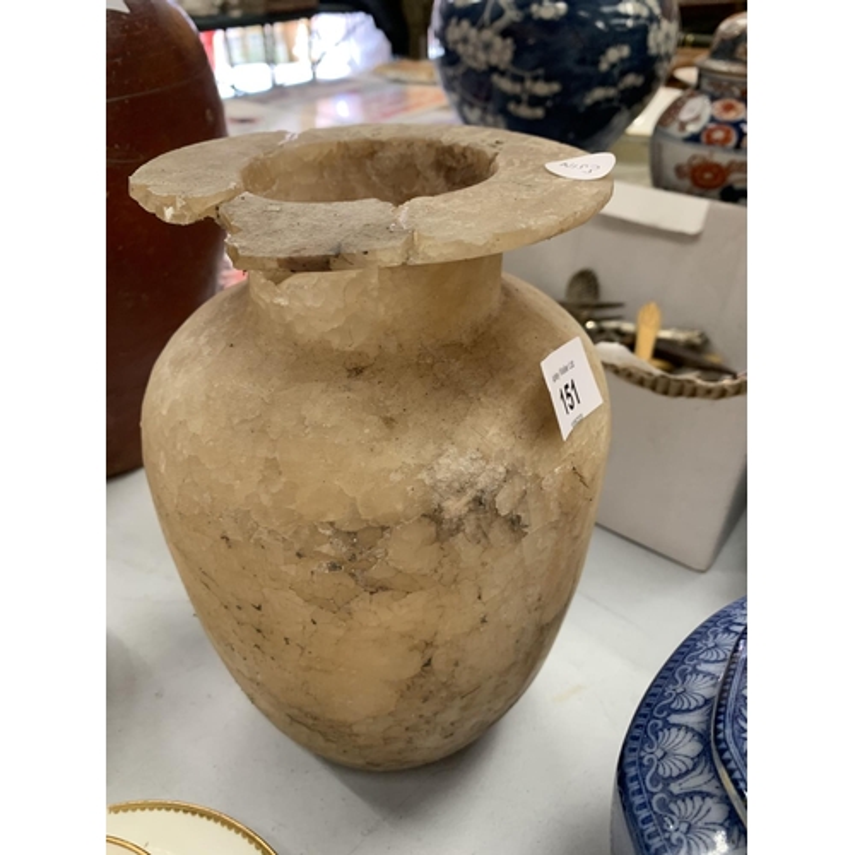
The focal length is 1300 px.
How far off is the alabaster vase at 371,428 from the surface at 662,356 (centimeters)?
about 36.8 centimeters
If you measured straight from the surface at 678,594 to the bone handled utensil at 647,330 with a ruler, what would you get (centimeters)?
about 16.4 centimeters
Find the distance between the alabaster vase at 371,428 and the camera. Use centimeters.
about 50.5 centimeters
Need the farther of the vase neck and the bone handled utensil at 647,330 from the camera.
the bone handled utensil
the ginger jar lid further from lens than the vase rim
yep
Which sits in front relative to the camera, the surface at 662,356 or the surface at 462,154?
the surface at 462,154
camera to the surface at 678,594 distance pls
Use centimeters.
about 77.6 centimeters
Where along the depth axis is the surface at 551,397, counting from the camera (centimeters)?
about 52.8 centimeters
